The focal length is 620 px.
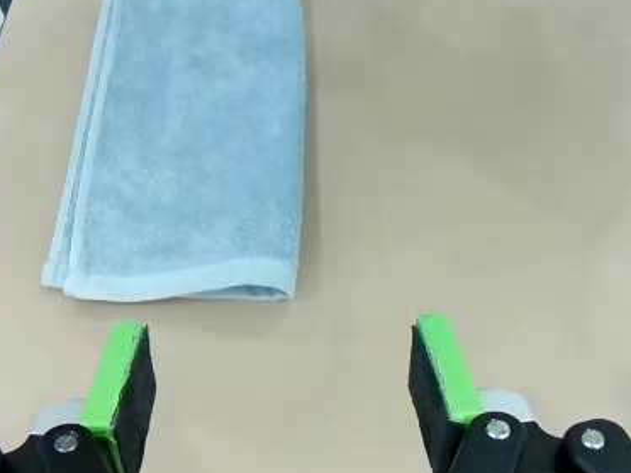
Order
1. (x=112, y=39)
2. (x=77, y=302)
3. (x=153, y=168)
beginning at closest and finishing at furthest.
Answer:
(x=77, y=302) < (x=153, y=168) < (x=112, y=39)

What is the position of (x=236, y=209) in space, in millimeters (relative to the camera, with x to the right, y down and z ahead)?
(-54, -18, 420)

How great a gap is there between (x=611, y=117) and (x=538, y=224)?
124 mm

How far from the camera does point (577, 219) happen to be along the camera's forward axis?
420 mm

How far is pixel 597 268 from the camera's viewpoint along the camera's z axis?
40.7cm

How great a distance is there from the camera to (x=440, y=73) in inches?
18.35

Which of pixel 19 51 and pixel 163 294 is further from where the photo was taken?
pixel 19 51

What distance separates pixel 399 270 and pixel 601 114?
0.22 meters

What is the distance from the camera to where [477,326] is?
1.285ft

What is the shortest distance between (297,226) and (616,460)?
0.33 metres

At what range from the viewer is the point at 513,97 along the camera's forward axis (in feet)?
1.50

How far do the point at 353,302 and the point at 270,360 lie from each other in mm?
65

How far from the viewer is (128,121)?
44.6 centimetres

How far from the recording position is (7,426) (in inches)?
14.22

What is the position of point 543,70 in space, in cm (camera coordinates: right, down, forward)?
(18.9, -13.3, 46.9)

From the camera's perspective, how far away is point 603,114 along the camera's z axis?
0.46 metres

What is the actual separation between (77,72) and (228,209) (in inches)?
7.25

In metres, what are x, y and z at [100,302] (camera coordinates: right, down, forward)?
(-0.143, 0.046, 0.396)

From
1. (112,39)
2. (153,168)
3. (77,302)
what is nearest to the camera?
(77,302)

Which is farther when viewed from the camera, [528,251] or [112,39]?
[112,39]

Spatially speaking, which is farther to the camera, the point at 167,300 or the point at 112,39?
the point at 112,39

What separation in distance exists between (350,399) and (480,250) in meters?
0.13

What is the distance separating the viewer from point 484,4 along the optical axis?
49.6cm
